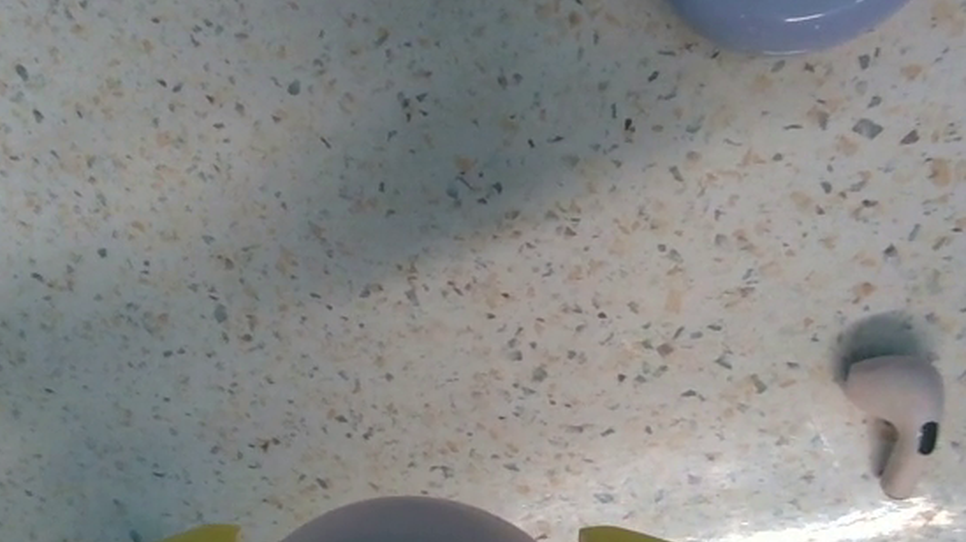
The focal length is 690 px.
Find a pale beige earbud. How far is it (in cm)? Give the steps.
Location: (898, 388)
Edge pixels: (882, 358), (925, 466)
Apparent size = sqrt((925 - 882)**2 + (466 - 358)**2) = 116 px
Real size ~ 2.3 cm
Depth = focal length * real size / apparent size = 690 * 2.3 / 116 = 13.7 cm
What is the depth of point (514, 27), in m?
0.147
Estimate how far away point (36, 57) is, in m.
0.182
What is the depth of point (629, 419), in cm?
16.2
